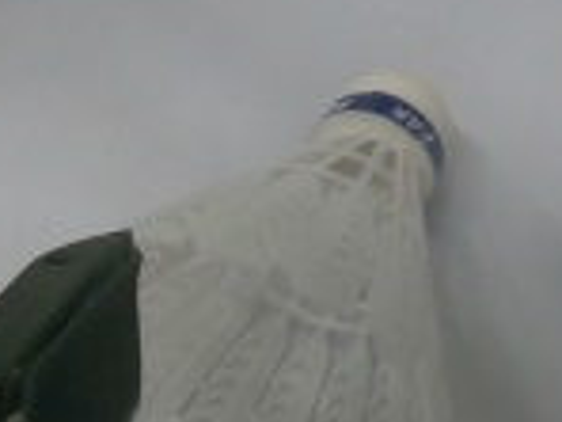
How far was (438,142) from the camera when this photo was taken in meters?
0.153

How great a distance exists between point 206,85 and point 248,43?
0.048ft

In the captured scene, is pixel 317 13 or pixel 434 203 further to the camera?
pixel 317 13

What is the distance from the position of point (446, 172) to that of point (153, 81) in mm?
70

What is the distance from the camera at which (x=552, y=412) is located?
0.146 metres

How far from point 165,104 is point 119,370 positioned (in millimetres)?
112

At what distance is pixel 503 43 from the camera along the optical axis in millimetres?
188

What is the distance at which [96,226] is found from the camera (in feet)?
0.576

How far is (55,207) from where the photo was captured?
0.179 meters

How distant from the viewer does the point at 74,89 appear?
0.194m

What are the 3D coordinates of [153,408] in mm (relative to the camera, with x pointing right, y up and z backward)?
(-23, -36, -150)

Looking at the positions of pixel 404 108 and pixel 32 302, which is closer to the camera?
pixel 32 302

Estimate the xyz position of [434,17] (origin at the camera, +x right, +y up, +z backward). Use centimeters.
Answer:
(3.6, 4.5, -19.4)

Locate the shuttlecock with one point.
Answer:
(328, 306)

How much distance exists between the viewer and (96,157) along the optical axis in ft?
0.604

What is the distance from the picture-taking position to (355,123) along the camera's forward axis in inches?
5.84

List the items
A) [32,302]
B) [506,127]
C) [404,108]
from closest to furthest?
1. [32,302]
2. [404,108]
3. [506,127]

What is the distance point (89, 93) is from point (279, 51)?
4.5 cm
